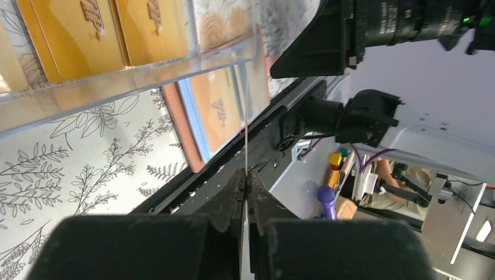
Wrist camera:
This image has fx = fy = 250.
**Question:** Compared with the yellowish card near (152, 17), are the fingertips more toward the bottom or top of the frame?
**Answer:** Bottom

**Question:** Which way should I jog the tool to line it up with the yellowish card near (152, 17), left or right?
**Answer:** Left

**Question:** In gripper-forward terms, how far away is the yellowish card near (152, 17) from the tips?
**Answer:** 10.7 centimeters

